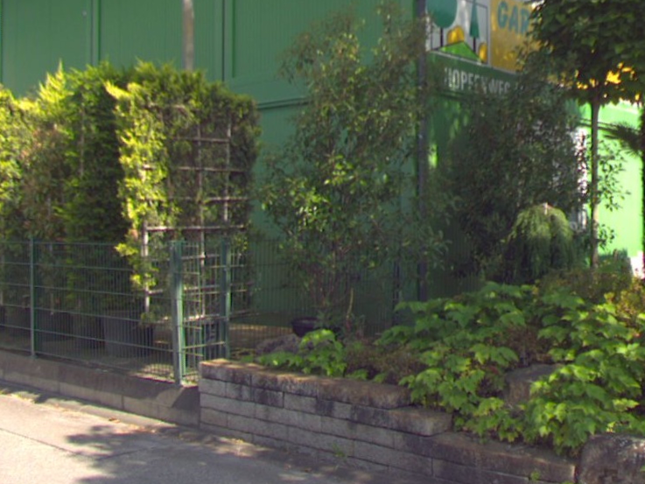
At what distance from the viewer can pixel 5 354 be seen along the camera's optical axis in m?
8.63

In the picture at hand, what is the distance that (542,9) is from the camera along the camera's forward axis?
35.7 feet

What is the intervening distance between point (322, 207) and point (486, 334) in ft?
6.26

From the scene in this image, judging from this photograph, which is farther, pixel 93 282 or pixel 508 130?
pixel 508 130

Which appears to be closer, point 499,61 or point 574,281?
point 574,281

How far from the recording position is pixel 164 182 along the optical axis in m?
7.15

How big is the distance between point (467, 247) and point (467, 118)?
1.40m

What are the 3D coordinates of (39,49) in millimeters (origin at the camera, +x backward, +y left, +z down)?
(-14063, 4536, -3015)

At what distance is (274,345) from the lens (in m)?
8.84

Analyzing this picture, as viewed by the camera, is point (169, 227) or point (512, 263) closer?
point (169, 227)

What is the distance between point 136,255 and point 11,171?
2.60 meters

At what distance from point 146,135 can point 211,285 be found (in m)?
1.43

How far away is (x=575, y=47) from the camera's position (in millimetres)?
9126

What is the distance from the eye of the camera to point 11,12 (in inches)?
581

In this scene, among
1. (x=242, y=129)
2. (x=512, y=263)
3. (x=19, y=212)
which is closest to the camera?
(x=242, y=129)

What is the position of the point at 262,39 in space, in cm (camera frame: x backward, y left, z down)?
(-1049, 72, -237)

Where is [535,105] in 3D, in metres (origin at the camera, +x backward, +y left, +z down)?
(-8.45, -2.09, -1.30)

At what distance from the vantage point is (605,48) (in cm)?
917

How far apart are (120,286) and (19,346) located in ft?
5.87

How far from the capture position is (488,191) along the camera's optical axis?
349 inches

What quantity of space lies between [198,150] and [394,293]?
80.6 inches

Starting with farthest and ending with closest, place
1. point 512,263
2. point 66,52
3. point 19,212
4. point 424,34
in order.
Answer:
point 66,52 > point 19,212 > point 512,263 > point 424,34

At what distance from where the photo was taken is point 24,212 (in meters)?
8.98
